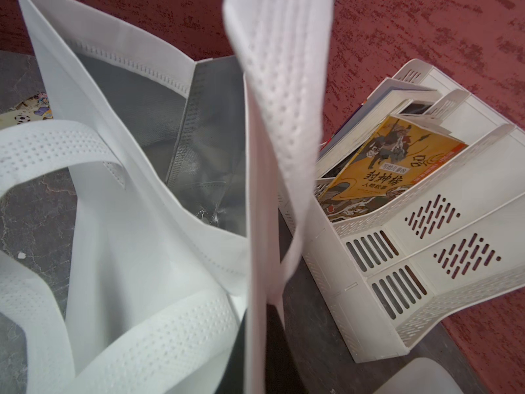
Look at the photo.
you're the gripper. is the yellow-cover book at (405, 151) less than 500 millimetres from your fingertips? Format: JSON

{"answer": true}

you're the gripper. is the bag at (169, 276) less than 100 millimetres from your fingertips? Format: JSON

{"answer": true}

